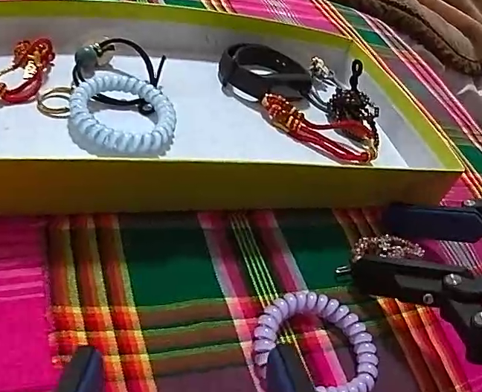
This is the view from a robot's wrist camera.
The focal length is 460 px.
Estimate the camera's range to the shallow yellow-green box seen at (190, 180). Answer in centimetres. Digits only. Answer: 18.5
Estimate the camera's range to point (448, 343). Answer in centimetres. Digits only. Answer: 20.1
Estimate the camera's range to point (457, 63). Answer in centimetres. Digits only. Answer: 76.5
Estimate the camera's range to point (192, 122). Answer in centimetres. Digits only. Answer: 24.7
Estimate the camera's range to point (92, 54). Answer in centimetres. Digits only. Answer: 24.9
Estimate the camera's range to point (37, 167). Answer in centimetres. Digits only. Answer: 15.2
